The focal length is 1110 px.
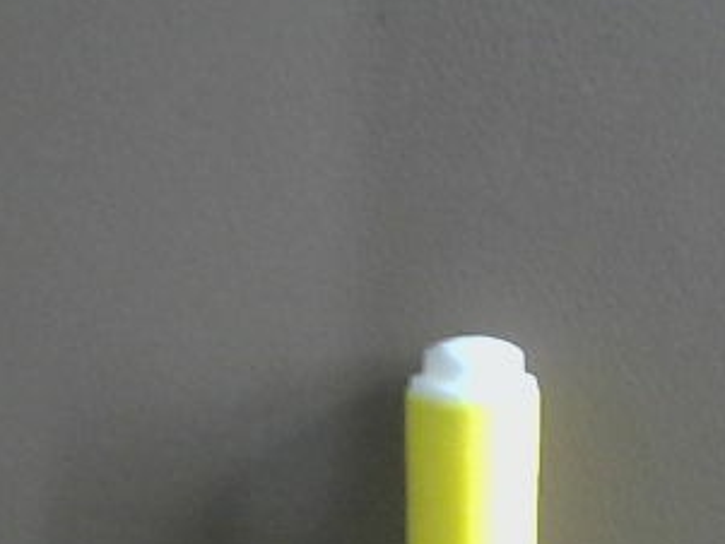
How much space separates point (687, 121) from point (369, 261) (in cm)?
4.4

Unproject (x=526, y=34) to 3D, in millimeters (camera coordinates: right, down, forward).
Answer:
(20, -29, 139)

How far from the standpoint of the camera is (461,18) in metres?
0.14

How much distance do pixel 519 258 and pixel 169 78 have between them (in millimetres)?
49

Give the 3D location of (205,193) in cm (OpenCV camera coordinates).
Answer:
(-1.9, -1.0, 14.3)

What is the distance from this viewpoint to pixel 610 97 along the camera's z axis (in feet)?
0.45

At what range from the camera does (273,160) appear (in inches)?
5.60

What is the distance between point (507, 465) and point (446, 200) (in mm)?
34

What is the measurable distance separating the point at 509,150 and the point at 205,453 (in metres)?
0.06

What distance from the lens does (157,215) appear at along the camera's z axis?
0.14 m

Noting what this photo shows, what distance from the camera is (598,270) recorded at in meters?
0.14

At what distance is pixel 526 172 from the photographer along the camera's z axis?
14.0cm

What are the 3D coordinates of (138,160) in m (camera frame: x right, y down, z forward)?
(-0.028, -0.014, 0.144)

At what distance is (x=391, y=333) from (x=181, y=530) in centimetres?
3.7

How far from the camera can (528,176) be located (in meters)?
0.14

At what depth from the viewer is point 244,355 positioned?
0.14 metres

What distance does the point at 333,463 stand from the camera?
0.14 meters
